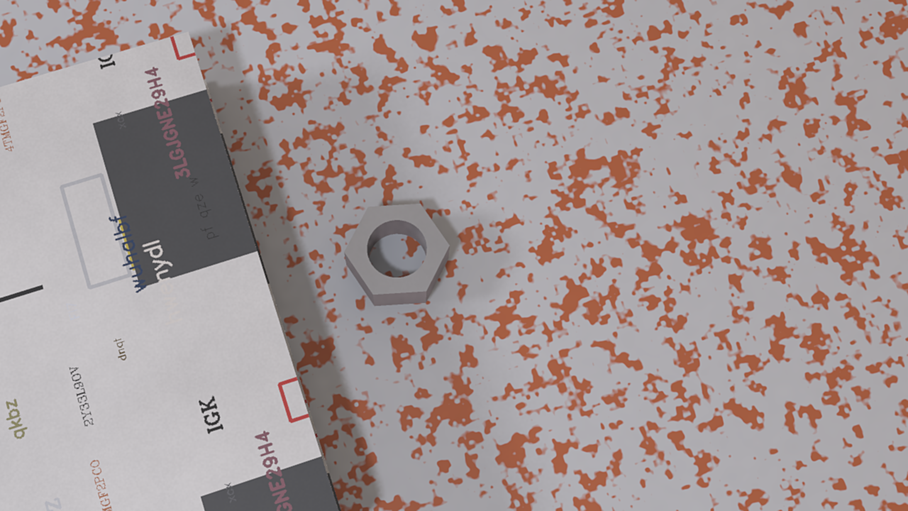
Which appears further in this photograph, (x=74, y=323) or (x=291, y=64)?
(x=291, y=64)

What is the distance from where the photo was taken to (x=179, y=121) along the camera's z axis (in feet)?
1.254

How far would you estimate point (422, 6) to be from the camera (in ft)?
1.418

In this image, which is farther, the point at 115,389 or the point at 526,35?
the point at 526,35

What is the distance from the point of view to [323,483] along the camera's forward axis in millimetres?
357

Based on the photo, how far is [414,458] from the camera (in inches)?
15.54

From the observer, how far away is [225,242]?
0.373 m

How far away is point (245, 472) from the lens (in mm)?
357

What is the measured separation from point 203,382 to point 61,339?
0.039 meters

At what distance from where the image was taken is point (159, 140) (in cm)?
38.1

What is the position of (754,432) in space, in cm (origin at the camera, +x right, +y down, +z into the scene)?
(8.5, 5.0, 39.9)

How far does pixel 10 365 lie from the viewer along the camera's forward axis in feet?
1.191

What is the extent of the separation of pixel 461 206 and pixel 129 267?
0.099m

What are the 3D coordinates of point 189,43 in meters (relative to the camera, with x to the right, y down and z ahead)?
(-0.072, -0.058, 0.389)

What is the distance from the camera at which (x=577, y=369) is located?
15.86 inches

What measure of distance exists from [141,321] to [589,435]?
127mm

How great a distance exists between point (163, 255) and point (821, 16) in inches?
8.35

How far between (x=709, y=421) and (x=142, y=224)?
16.6 centimetres

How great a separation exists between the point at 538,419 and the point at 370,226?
72mm

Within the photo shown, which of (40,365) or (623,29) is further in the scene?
(623,29)

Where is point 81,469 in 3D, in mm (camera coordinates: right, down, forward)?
(-94, 54, 356)
